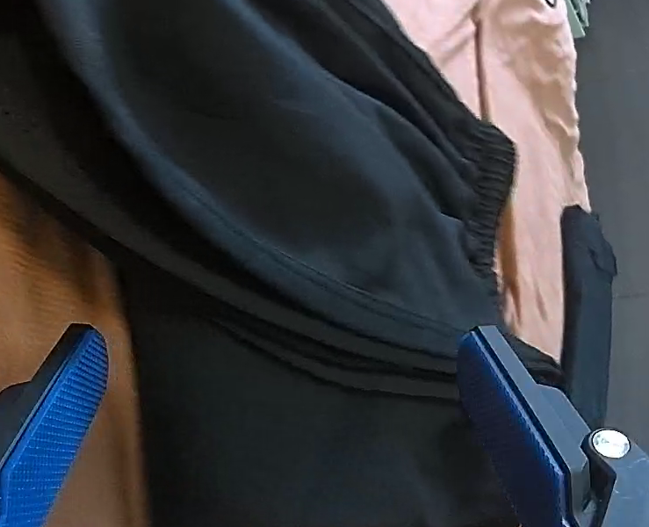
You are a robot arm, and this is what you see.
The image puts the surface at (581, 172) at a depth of 75.3 cm.
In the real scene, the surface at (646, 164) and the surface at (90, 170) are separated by 165.6 cm, point to point.
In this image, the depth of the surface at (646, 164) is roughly 139.7 cm.
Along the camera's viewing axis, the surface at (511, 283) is 39.2 cm out.
